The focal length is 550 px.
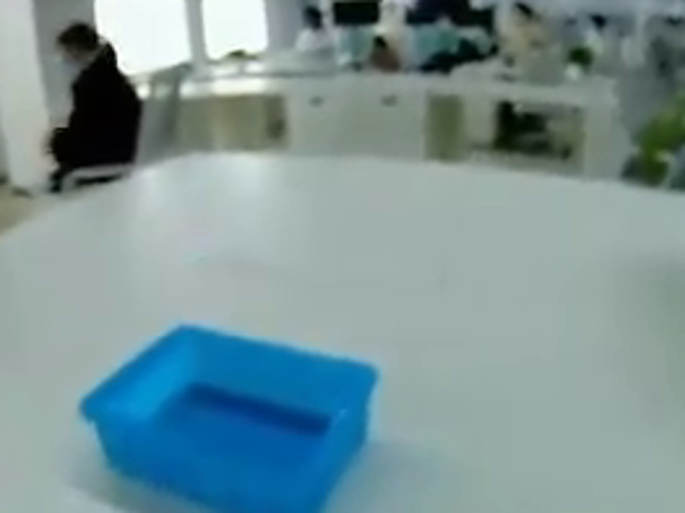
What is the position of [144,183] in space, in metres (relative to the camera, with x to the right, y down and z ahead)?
(-0.404, -0.155, 1.079)

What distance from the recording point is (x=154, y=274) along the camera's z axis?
64.9 cm

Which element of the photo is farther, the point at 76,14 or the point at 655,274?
the point at 76,14

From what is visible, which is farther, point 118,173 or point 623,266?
point 118,173

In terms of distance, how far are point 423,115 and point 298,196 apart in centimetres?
192.3

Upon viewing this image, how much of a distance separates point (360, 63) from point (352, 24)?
42.5cm

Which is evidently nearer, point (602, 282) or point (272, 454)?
point (272, 454)

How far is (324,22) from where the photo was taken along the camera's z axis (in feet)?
17.87

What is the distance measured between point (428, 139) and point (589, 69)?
281.6 centimetres

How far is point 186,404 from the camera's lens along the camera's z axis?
0.41m

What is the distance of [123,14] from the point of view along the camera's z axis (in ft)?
15.46

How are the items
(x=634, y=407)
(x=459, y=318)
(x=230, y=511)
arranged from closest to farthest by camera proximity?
1. (x=230, y=511)
2. (x=634, y=407)
3. (x=459, y=318)

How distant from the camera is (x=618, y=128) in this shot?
234.8 cm

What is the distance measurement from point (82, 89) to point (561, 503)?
77.53 inches

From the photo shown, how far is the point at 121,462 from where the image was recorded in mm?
333

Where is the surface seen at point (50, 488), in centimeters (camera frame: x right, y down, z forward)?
(-19.7, 15.9, 31.5)

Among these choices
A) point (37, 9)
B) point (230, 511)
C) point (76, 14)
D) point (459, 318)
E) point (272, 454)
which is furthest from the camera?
point (76, 14)

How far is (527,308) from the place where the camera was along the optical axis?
0.55 metres

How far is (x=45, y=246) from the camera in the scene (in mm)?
762

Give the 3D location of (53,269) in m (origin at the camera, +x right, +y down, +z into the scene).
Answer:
(-0.392, 0.014, 0.679)

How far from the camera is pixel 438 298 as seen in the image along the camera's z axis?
577mm

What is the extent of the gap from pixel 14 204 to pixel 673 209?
4.03 meters

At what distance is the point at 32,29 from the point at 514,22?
13.876 ft
